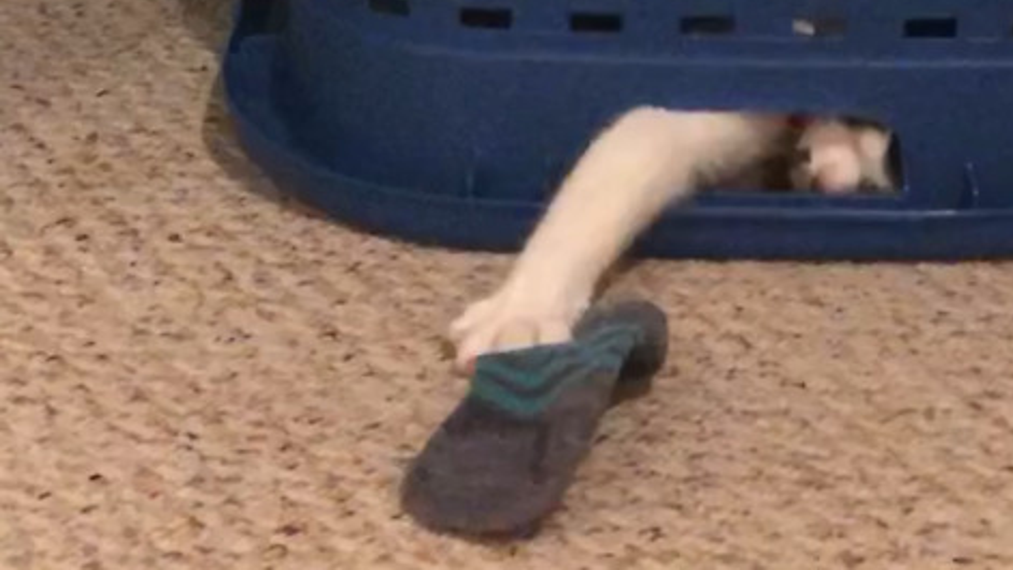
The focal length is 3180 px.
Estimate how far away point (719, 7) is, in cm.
159.7
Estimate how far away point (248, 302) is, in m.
1.564
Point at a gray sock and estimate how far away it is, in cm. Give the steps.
Location: (530, 424)
Endpoints: (424, 525), (654, 306)
Size in the image = sqrt((654 - 424)^2 + (525 - 306)^2) = 318 px
Real size ≈ 14.0 cm
Depth = focal length * real size / size in the image = 3180 * 14.0 / 318 = 140.0 cm
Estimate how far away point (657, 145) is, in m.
1.579
